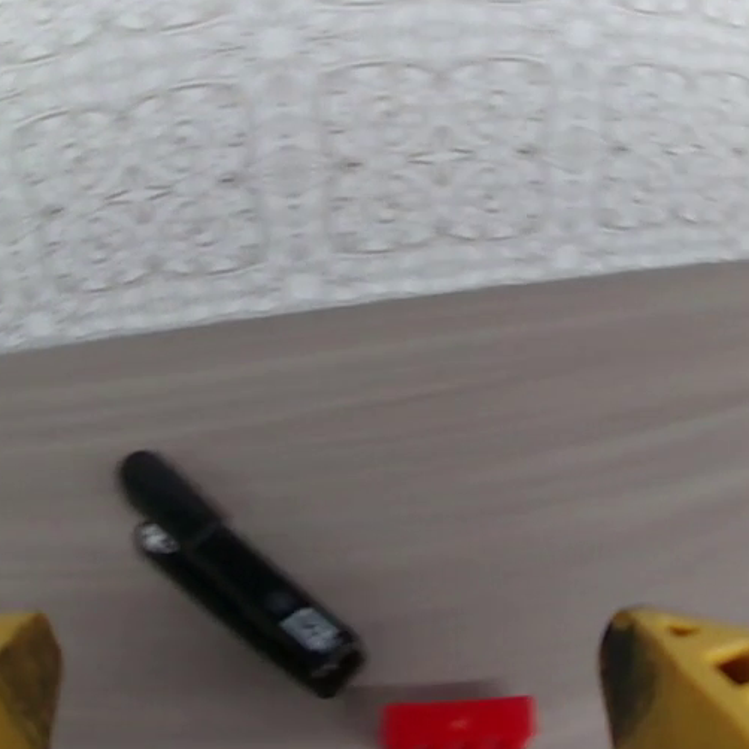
With the black bar as reference, answer right or left: where is the red brick at (x=455, y=727) in the image?
Options: left | right
right
Ignoring left and right, is the red brick at (x=455, y=727) up or down from the black bar in the picture?
Options: down | up
down
Would the fingertips stop short of being level with the red brick at (x=455, y=727) if the gripper moved 35 millimeters the way it points?
Options: No | Yes
Yes
do the fingertips overshoot the black bar when the gripper goes 70 millimeters forward?
Options: Yes | No
No
